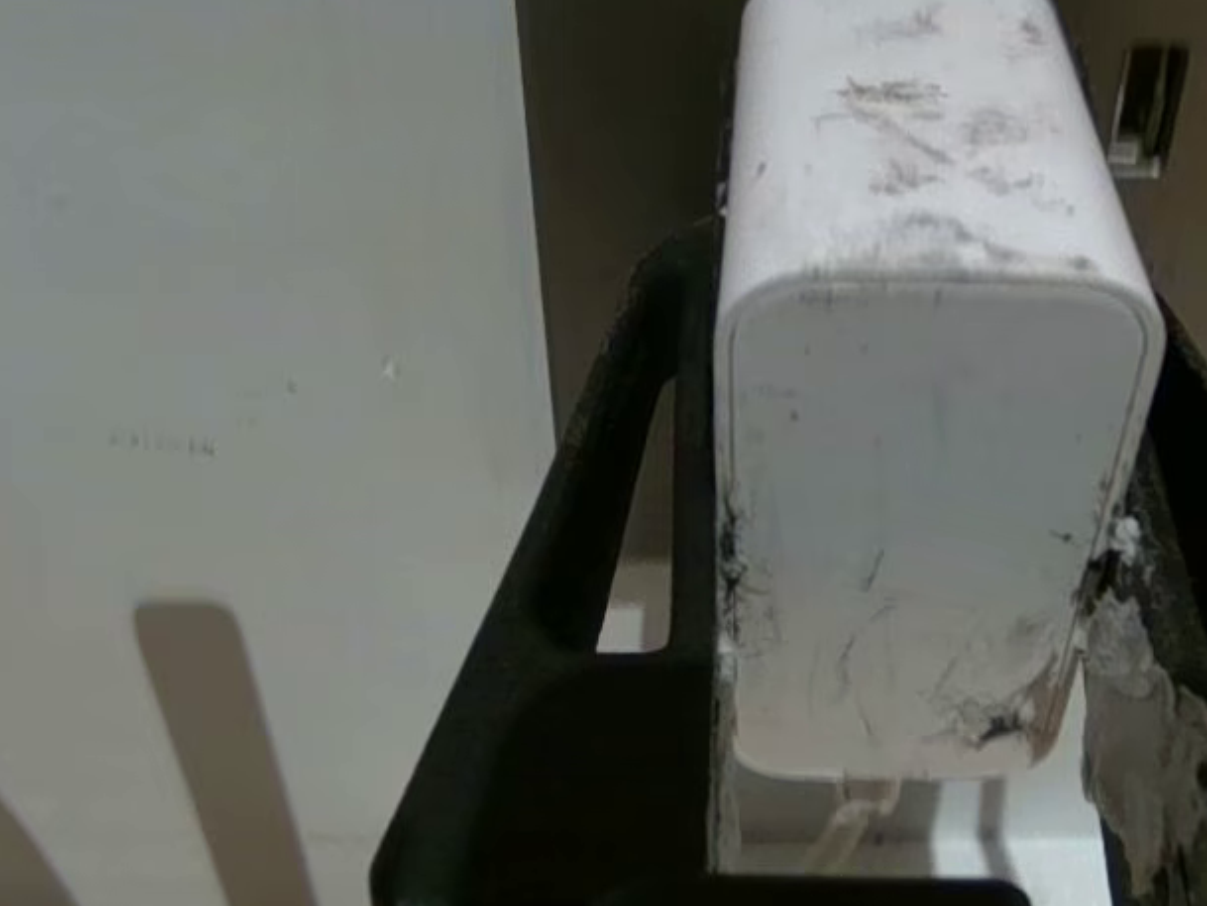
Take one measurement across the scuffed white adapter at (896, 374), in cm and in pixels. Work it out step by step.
Actual size ≈ 3.1 cm
Edges: (715, 371), (1157, 380)
Size in the image = √((1157 − 715)² + (380 − 371)²) = 442 px
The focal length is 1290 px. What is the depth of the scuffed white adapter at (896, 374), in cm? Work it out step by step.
Depth = focal length × actual size / size in the image = 1290 × 3.1 / 442 = 9.0 cm
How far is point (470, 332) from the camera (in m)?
0.15
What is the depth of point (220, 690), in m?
0.18
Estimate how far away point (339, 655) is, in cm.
17.6
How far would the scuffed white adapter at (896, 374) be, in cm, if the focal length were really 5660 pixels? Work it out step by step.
Depth = focal length × actual size / size in the image = 5660 × 3.1 / 442 = 39.7 cm
